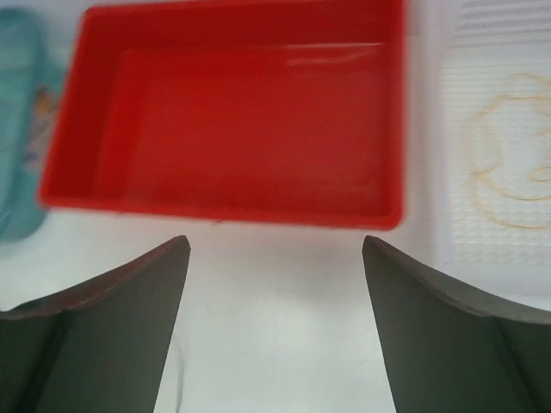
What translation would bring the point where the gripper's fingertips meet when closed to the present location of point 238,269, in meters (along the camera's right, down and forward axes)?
(-0.051, 0.062, 0.290)

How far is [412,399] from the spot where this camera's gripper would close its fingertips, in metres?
0.077

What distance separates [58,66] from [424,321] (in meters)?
0.622

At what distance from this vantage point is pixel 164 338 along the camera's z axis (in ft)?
0.393

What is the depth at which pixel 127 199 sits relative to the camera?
0.480 metres

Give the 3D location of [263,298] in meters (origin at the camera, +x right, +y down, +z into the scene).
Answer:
(-0.018, 0.115, 0.425)

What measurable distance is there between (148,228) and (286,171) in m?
0.212

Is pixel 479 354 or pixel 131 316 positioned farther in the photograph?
pixel 131 316

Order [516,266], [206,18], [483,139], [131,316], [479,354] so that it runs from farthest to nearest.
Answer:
[206,18] > [483,139] > [516,266] > [131,316] > [479,354]

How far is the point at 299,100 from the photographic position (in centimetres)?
48.0

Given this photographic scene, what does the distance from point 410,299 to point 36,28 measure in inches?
26.44

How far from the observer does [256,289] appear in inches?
16.91

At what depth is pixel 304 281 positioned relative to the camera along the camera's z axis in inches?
16.63

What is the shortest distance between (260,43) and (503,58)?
33.3 centimetres

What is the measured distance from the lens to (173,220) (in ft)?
1.544

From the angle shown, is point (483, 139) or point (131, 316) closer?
point (131, 316)

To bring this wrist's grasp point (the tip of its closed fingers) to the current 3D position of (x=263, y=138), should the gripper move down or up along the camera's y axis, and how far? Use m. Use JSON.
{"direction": "up", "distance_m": 0.118}

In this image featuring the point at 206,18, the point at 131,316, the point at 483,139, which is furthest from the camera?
the point at 206,18

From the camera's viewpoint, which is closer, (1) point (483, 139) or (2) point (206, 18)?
(1) point (483, 139)

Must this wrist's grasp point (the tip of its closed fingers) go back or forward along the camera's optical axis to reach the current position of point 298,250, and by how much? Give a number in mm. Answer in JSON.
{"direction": "forward", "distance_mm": 284}

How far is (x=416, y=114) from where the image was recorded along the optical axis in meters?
0.439

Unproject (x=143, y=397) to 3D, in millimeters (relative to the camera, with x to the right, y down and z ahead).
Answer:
(-42, 58, 102)

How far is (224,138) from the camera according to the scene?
48.4 centimetres

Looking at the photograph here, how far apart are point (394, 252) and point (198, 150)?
40.7cm

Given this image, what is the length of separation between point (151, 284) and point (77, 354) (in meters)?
0.040

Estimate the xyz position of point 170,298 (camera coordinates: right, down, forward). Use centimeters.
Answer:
(-4.1, 3.4, 12.6)

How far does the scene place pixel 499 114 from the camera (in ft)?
1.395
